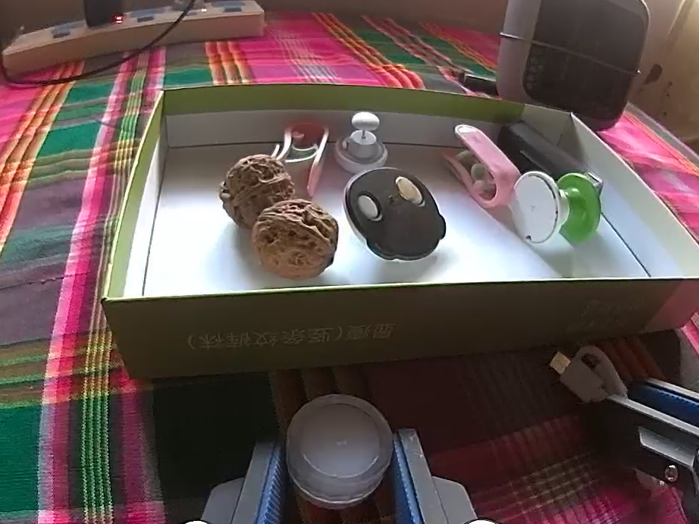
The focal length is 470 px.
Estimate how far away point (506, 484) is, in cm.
12.8
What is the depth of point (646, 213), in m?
0.199
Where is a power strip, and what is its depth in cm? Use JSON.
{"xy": [132, 34], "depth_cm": 33.2}
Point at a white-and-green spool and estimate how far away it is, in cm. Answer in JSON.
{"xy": [557, 198], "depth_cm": 17.7}
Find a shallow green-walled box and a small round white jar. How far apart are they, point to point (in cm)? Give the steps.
Shallow green-walled box: at (399, 324), depth: about 13.5 cm
Small round white jar: at (340, 448), depth: about 11.2 cm
Offset across the image: about 3.5 cm
Depth offset = 13.5 - 11.2 = 2.3 cm
Distance = sqrt(offset across the image^2 + depth offset^2) = sqrt(3.5^2 + 2.3^2) = 4.2 cm
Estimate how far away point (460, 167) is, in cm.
22.3
